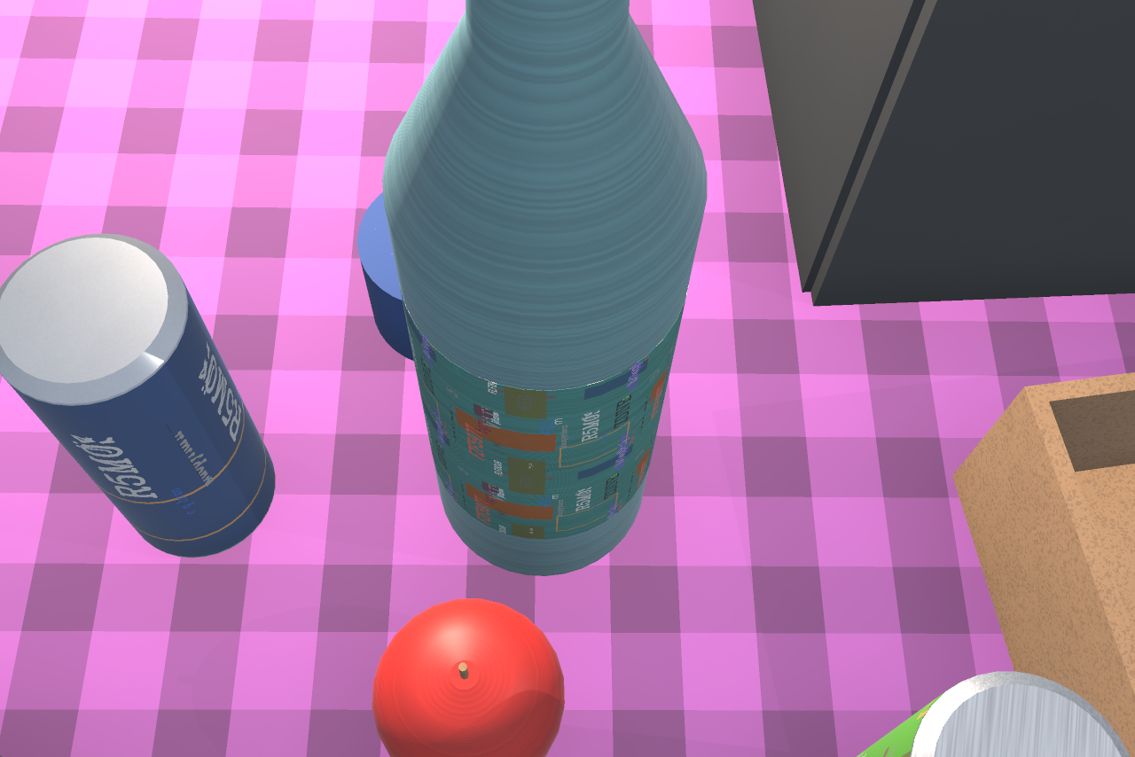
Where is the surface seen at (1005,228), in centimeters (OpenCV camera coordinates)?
(16.0, -5.5, 44.2)

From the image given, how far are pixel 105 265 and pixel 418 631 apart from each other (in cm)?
14.2

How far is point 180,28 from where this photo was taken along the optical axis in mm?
543

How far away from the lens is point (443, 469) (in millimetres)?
387

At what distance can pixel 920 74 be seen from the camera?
363 mm

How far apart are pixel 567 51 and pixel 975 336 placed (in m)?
0.307

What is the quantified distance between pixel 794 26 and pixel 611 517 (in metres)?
0.217

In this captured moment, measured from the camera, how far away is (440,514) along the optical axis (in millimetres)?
442

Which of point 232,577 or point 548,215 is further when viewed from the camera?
point 232,577

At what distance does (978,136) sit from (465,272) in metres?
0.209

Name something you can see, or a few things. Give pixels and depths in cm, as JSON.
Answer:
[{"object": "can", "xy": [136, 391], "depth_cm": 32.1}]

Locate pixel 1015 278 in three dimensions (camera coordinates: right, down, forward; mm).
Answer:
(176, -39, 476)

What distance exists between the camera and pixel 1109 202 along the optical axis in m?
0.431

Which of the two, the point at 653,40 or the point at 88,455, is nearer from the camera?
the point at 88,455

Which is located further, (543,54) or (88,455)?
(88,455)

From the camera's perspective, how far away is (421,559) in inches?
17.11

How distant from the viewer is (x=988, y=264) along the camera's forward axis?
46.5 centimetres

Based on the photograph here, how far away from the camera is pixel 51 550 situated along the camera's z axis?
0.433 metres
